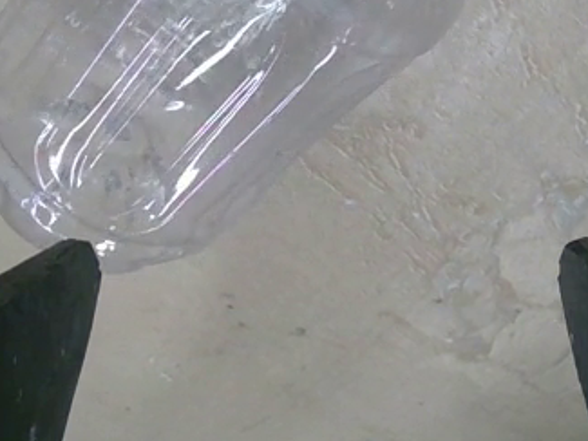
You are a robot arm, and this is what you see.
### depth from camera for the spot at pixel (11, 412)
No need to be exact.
4 inches.

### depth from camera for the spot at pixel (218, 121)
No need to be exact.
8 inches.

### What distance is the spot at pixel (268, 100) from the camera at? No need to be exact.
8 inches.

